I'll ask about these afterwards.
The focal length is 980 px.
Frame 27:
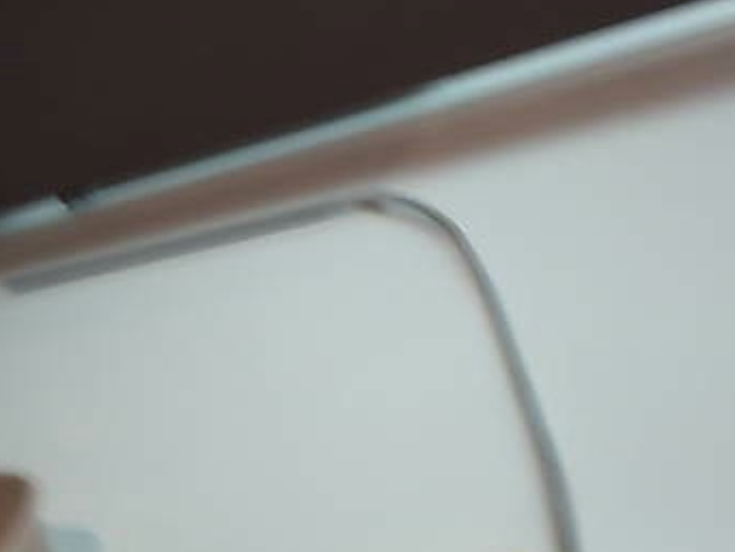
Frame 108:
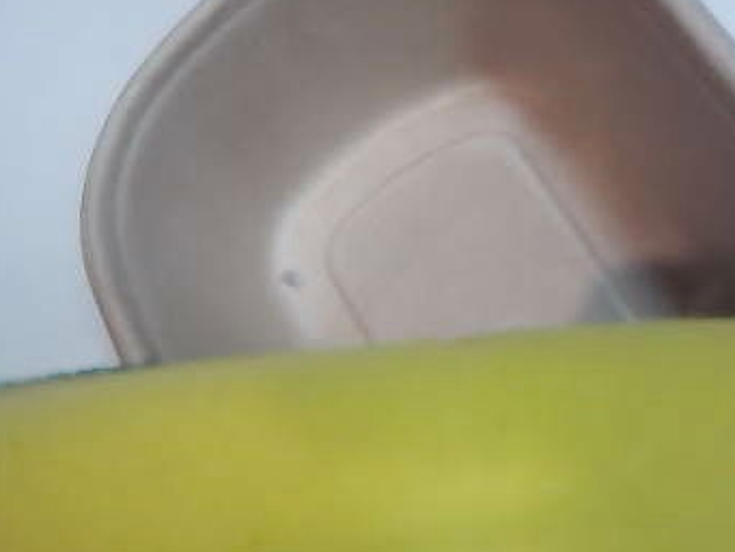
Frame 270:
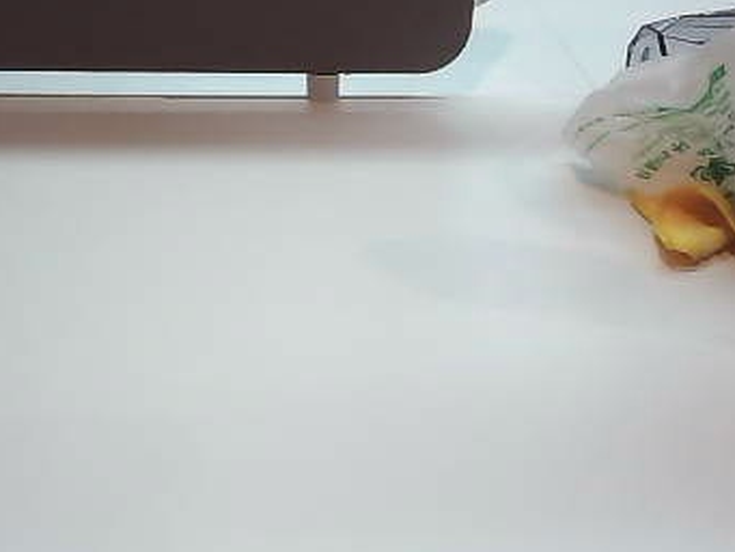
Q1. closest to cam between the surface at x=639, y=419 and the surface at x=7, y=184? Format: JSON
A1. {"estimate": "surface at x=639, y=419"}

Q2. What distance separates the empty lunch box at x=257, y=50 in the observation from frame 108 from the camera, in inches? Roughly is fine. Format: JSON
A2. {"estimate_in": 8}

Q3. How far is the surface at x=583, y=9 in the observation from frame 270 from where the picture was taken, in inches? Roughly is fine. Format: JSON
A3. {"estimate_in": 35}

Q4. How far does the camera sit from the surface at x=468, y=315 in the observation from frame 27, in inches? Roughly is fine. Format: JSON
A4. {"estimate_in": 20}

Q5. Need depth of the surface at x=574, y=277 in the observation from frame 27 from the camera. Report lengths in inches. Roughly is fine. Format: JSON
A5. {"estimate_in": 19}

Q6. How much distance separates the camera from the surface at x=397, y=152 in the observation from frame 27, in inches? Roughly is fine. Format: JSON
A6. {"estimate_in": 28}

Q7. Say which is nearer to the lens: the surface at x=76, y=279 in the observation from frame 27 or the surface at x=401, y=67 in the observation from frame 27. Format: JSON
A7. {"estimate": "surface at x=401, y=67 in the observation from frame 27"}

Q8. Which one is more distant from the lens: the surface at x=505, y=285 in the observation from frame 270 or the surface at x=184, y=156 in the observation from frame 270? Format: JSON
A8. {"estimate": "surface at x=184, y=156 in the observation from frame 270"}

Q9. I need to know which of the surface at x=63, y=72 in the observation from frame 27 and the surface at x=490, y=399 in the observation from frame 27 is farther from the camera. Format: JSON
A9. {"estimate": "surface at x=63, y=72 in the observation from frame 27"}

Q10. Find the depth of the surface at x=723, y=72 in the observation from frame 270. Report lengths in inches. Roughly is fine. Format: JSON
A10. {"estimate_in": 18}

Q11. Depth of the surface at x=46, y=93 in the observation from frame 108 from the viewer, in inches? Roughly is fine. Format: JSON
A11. {"estimate_in": 11}

